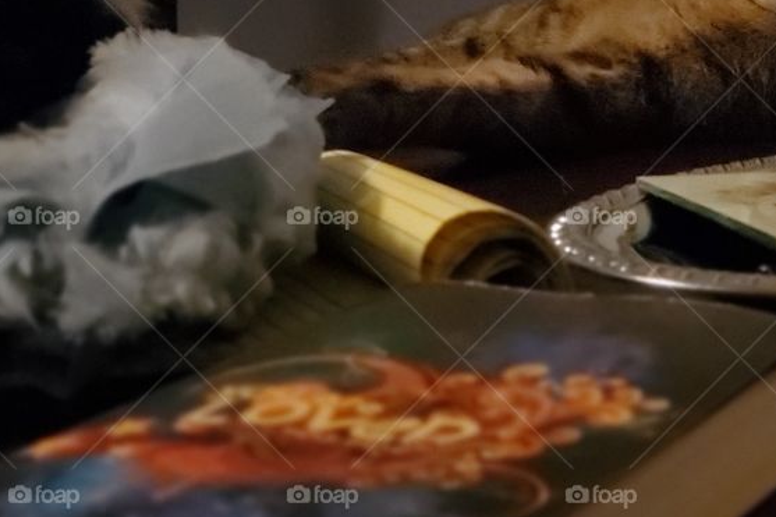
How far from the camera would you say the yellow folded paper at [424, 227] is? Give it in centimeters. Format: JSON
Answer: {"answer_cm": 59.7}
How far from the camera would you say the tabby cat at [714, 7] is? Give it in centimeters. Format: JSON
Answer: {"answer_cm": 93.2}
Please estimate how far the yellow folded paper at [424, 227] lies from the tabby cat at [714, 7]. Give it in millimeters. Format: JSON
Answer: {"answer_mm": 363}
